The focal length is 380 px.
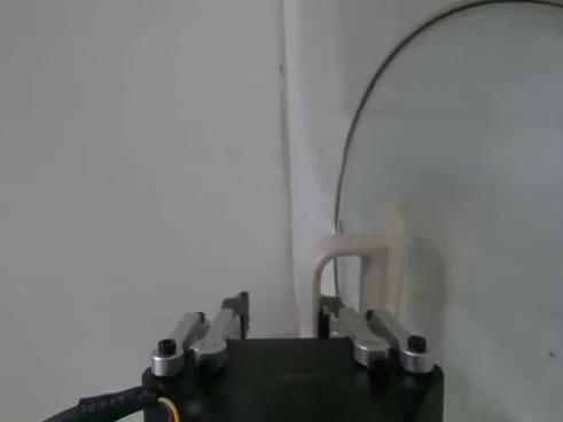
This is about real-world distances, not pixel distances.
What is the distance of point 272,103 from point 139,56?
0.18m

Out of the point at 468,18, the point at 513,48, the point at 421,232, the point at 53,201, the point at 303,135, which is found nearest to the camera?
the point at 513,48

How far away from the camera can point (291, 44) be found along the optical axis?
44.6 cm

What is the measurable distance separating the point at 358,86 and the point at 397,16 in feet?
0.21

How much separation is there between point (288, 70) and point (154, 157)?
0.678 feet

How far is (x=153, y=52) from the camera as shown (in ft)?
1.51

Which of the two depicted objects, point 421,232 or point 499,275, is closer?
point 499,275

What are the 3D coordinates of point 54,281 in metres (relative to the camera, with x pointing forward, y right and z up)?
(0.509, -0.320, -0.099)

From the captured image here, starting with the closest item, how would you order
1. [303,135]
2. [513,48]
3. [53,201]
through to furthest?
[513,48]
[303,135]
[53,201]

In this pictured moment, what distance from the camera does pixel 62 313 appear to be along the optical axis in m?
0.53

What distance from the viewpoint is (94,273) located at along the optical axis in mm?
519

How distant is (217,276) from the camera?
56.2cm

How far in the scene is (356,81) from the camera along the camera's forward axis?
0.29m

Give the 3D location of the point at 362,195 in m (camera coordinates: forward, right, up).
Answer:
(0.294, 0.062, 0.012)

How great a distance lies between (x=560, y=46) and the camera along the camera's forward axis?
13.0 cm

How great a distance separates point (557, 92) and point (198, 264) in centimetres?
48.4

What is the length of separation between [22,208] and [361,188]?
441 millimetres

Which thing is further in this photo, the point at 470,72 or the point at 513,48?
the point at 470,72

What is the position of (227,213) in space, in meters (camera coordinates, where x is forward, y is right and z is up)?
(0.539, -0.078, -0.004)

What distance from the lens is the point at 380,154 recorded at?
10.26 inches

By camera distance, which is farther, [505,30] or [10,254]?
[10,254]

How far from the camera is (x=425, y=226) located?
22.5cm

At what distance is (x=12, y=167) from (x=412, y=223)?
48.1 centimetres
